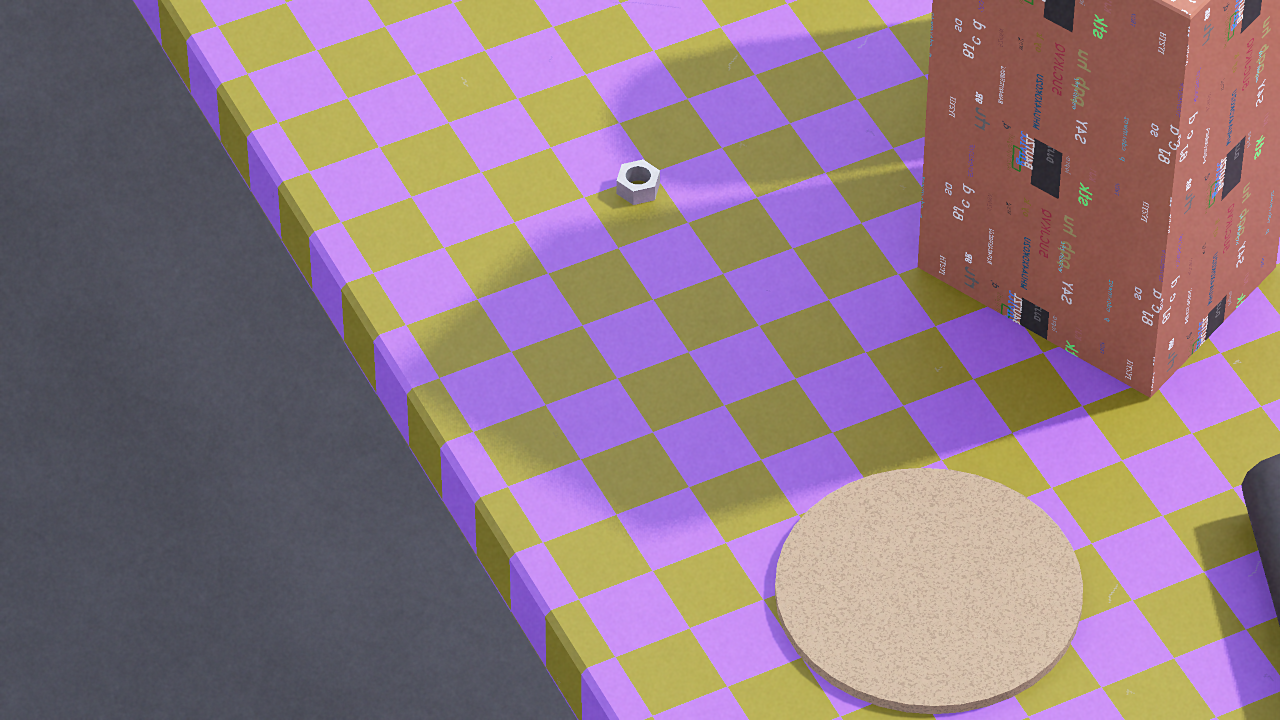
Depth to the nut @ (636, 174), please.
Around 1.78 metres.
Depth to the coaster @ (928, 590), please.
Around 1.66 metres.
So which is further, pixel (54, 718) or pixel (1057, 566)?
Pixel (54, 718).
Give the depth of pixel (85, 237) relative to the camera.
Around 2.74 metres.
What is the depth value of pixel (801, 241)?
Around 1.76 metres.
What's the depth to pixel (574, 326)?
Around 1.74 metres.
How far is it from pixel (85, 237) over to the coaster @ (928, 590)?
Around 1.15 metres.
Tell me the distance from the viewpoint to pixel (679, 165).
Around 1.79 metres.
